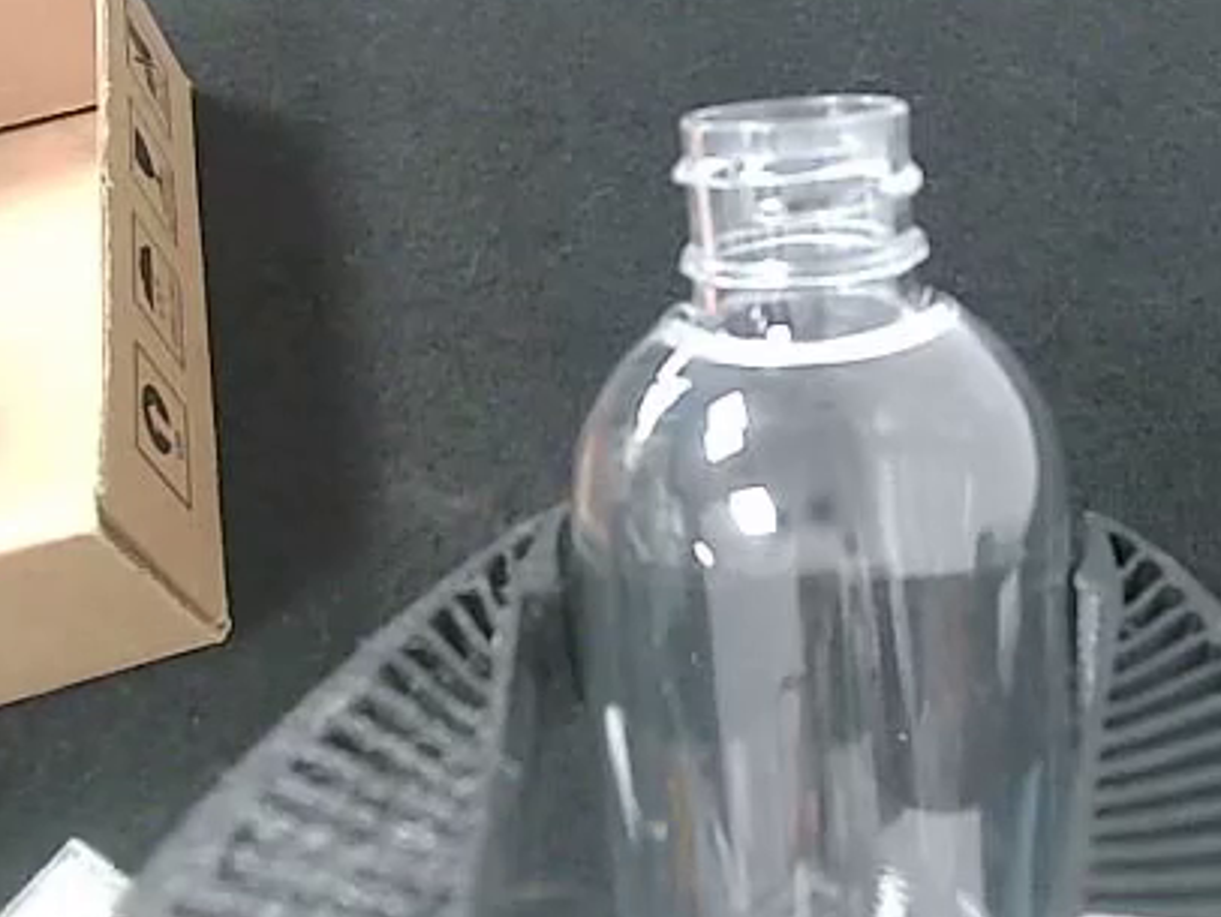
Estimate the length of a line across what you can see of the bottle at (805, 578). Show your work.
True size ≈ 4.0 cm
Edge pixels: (578, 578), (1066, 578)
Size in the image = 1066 - 578 = 488 px
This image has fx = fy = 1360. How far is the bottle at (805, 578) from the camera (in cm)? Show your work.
Depth = focal length · true size / size in the image = 1360 · 4.0 / 488 = 11.1 cm
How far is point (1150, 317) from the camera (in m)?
0.264
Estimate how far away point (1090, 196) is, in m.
0.280
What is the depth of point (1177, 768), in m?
0.093
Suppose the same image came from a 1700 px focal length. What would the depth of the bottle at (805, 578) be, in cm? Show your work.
Depth = focal length · true size / size in the image = 1700 · 4.0 / 488 = 13.9 cm
